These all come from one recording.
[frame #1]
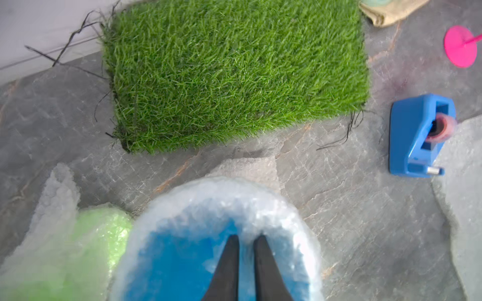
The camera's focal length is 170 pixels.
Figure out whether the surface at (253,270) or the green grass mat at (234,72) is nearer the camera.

the surface at (253,270)

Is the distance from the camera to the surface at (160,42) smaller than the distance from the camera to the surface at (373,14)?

yes

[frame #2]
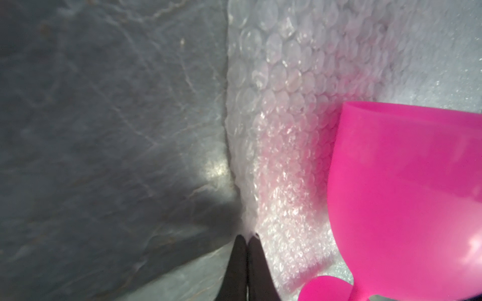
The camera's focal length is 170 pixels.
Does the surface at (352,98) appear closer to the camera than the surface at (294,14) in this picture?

no

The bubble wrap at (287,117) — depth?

8.4 cm

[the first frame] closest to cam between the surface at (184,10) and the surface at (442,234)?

the surface at (184,10)

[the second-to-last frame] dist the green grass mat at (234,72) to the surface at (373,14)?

26.7 cm

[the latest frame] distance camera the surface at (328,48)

7.8 cm

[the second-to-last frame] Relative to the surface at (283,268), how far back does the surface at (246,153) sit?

17.0 cm

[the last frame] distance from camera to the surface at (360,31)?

8.4 cm

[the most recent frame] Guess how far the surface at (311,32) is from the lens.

7.1 cm

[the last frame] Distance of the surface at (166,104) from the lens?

6.1 cm

